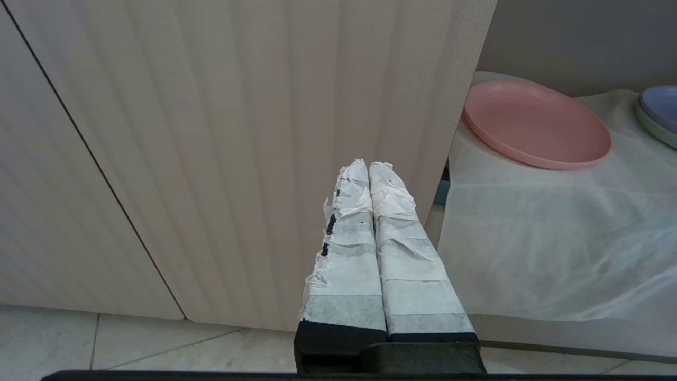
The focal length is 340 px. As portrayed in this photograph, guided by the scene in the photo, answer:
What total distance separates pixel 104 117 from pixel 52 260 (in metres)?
0.348

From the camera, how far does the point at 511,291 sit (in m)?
0.548

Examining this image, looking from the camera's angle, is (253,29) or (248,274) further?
(248,274)

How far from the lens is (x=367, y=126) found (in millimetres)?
344

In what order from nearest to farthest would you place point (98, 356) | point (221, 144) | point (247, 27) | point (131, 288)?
point (247, 27) < point (221, 144) < point (131, 288) < point (98, 356)

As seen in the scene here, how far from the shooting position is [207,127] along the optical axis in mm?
357

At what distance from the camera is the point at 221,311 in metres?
0.635

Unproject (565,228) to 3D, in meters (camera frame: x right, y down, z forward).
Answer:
(0.295, 0.045, 0.449)

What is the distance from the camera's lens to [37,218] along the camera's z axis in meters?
0.481

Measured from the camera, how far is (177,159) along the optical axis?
38.8 centimetres

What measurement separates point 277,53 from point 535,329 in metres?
0.675

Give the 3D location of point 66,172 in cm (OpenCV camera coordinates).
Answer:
(-33.1, -2.5, 41.4)

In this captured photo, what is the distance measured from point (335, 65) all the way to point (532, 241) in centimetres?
35.9

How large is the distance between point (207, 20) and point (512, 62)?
56.3 cm

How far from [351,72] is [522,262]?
1.244ft

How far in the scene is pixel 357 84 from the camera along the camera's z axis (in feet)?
1.028

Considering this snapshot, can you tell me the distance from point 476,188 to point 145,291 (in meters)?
0.565

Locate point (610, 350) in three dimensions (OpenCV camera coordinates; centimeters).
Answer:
(55.0, 31.9, 69.9)

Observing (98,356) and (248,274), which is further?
(98,356)

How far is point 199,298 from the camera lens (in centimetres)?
60.4

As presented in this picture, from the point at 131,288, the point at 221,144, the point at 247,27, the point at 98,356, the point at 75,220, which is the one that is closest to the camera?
the point at 247,27

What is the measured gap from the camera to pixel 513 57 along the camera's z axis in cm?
63.0
